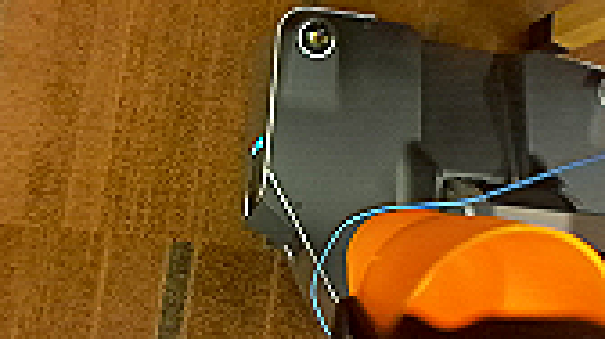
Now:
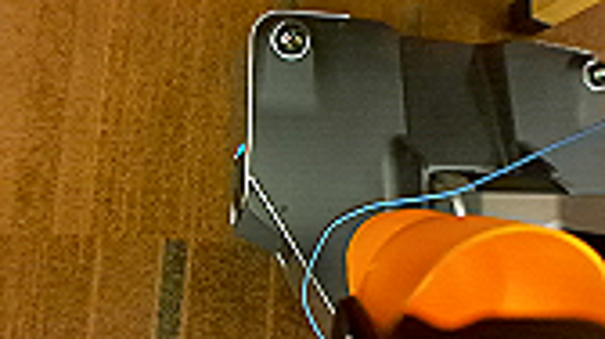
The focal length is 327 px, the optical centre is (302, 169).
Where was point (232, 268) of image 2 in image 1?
[235, 272]
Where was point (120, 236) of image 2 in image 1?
[128, 234]
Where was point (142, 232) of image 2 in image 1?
[150, 232]
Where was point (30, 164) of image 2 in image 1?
[44, 157]
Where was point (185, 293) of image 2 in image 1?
[189, 294]
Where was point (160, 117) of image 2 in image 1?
[174, 117]
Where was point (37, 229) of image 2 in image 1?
[48, 222]
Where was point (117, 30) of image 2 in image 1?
[135, 27]
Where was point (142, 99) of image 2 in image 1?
[157, 99]
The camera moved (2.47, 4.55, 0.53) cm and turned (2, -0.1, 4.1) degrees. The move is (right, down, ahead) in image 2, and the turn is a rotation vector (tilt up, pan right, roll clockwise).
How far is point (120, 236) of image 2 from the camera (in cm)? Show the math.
Match in image 1: (128, 234)
Lens distortion: small
Without the rotation = (128, 234) rotated by (-2, 0.1, -4.1) degrees = (133, 258)
Parallax in y = 258 - 236 = 22 px
Pixels from centre = 258 - 169 = 89 px
Depth = (focal length * move down - pixels from centre * move ahead) / parallax = (327 * 4.55 - 89 * 0.53) / 22 = (1487.85 - 47.17) / 22 = 1440.68 / 22 = 65.5 cm
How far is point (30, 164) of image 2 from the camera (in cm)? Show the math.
Match in image 1: (44, 157)
Lens distortion: small
Without the rotation = (44, 157) rotated by (-2, 0.1, -4.1) degrees = (45, 187)
Parallax in y = 187 - 164 = 23 px
Pixels from centre = 187 - 169 = 18 px
Depth = (focal length * move down - pixels from centre * move ahead) / parallax = (327 * 4.55 - 18 * 0.53) / 23 = (1487.85 - 9.54) / 23 = 1478.31 / 23 = 64.3 cm
